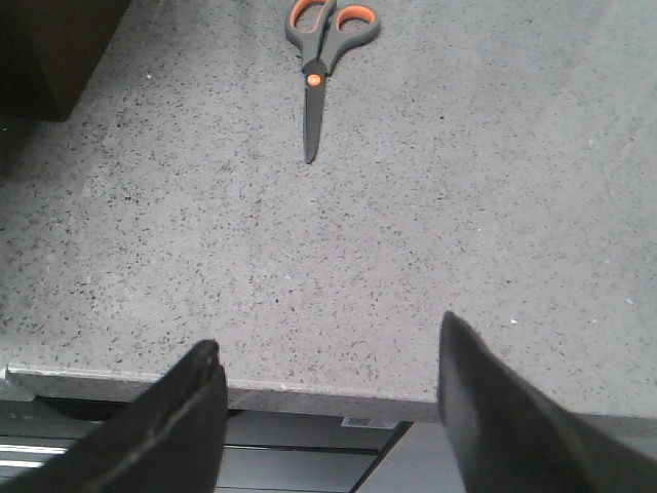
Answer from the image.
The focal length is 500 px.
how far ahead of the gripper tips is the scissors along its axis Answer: 34.8 cm
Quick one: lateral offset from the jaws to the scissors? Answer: left 0.8 cm
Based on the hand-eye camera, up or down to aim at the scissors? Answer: up
